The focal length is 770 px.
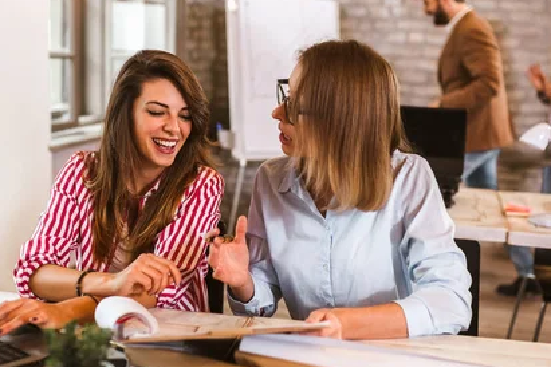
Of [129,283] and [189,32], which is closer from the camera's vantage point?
[129,283]

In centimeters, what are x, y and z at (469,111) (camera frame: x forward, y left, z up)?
(412, -104, 38)

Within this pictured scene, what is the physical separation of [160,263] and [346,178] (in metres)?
0.39

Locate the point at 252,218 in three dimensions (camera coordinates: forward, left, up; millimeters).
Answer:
(1637, 49, -76)

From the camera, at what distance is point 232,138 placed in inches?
179

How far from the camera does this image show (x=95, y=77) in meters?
4.19

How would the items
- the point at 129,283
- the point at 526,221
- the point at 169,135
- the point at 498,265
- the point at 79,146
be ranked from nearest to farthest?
the point at 129,283, the point at 169,135, the point at 526,221, the point at 79,146, the point at 498,265

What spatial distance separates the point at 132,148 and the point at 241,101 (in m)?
2.68

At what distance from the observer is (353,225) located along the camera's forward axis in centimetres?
155

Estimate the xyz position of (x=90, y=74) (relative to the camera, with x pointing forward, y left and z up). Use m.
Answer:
(4.19, 1.01, 0.60)

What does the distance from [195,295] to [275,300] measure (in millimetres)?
224

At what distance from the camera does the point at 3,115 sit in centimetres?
282

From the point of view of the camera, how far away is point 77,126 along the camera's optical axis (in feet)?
13.2

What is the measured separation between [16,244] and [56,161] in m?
0.58

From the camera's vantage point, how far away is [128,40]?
4.34 meters

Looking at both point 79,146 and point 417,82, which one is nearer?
point 79,146

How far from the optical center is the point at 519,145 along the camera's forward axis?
4.94m

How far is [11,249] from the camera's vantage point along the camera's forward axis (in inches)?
116

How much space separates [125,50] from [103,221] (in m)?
2.79

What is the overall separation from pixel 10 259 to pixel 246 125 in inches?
71.5

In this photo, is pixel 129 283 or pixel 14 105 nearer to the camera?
pixel 129 283

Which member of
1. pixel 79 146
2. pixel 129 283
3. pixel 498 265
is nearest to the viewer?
pixel 129 283

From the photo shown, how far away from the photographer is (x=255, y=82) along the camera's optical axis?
174 inches
